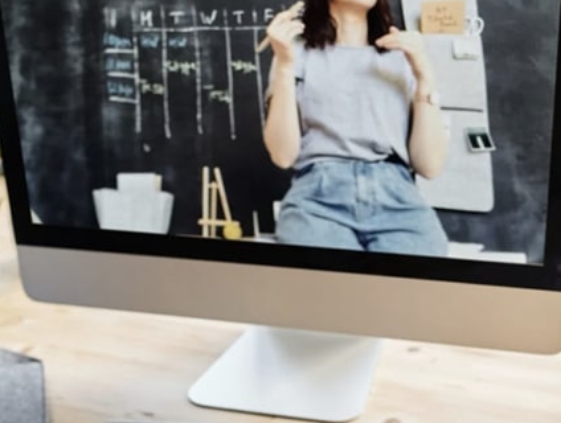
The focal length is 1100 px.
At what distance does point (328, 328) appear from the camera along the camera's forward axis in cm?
100

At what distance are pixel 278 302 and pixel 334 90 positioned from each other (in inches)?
8.3

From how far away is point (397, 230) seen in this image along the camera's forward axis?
3.07 feet

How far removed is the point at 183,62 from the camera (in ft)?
3.12

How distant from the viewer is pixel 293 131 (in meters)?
0.93

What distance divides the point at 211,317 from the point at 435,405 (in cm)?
22

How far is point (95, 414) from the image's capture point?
102cm

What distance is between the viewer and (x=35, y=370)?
1.07 metres

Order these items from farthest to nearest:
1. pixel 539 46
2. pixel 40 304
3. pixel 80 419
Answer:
pixel 40 304
pixel 80 419
pixel 539 46

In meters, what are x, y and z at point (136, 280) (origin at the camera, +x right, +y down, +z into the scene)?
(-0.14, 0.07, 1.04)

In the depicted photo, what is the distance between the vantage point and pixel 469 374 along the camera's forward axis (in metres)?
1.06

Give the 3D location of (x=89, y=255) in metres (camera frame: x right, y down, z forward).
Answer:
(-0.18, 0.04, 1.05)

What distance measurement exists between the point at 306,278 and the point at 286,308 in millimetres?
41

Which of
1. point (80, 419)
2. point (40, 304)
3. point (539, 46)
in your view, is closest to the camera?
point (539, 46)

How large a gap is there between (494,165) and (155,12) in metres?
0.32

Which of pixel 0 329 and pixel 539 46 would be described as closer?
pixel 539 46

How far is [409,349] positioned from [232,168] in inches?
11.1

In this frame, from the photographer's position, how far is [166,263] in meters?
1.02

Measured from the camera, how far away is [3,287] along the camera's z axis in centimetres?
127

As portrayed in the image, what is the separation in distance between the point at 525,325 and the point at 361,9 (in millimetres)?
299

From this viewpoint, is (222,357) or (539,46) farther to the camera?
(222,357)

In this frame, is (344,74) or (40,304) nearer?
(344,74)

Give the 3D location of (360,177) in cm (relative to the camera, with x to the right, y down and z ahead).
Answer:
(7, -3, 93)
